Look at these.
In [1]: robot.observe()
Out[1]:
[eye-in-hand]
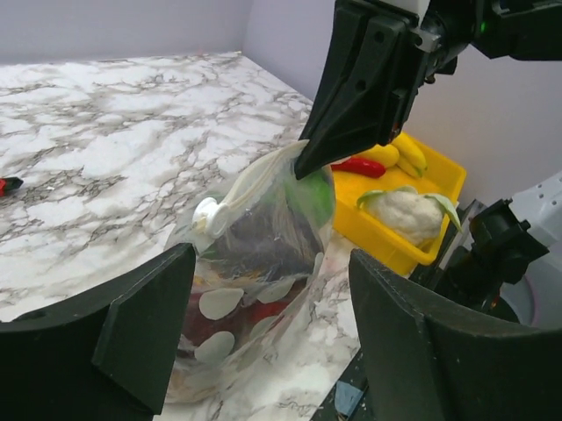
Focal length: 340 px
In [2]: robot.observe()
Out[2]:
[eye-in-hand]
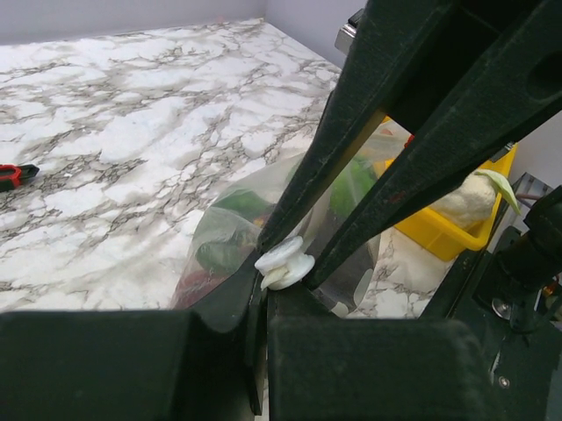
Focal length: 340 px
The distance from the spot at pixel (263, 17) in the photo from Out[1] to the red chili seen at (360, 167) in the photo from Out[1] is 52.8 centimeters.
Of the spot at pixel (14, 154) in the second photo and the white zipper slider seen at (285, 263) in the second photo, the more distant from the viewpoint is the spot at pixel (14, 154) in the second photo.
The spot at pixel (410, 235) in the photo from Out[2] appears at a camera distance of 47.8 centimeters.
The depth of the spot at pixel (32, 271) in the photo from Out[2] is 31.4 centimeters.
